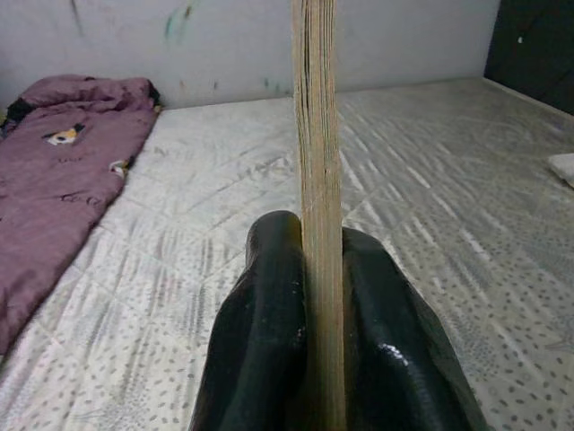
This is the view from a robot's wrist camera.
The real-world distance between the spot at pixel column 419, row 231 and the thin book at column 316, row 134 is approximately 25.5 in.
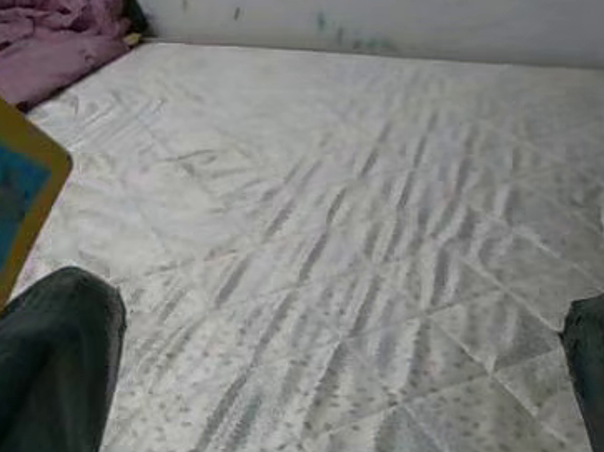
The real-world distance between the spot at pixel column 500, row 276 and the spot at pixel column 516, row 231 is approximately 4.0 in.
